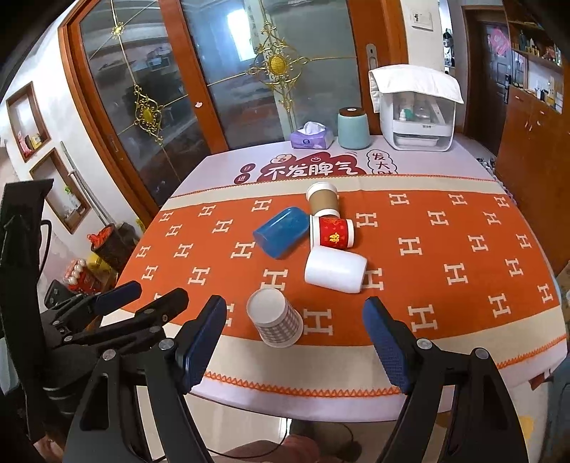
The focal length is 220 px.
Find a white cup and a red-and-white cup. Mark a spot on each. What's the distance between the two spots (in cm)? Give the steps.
White cup: at (333, 269), depth ≈ 34.2 cm
Red-and-white cup: at (331, 232), depth ≈ 39.1 cm
Gap in the image plane ≈ 6.2 cm
Depth gap = 39.1 - 34.2 = 4.9 cm
Total distance = √(gap in the image plane² + depth gap²) = √(6.2² + 4.9²) = 7.9 cm
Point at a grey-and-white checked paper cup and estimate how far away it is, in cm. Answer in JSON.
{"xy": [278, 322], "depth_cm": 27.4}
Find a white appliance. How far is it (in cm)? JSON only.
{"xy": [416, 100], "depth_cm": 52.3}
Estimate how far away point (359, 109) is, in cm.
63.0
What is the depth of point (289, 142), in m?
0.843
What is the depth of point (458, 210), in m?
0.433
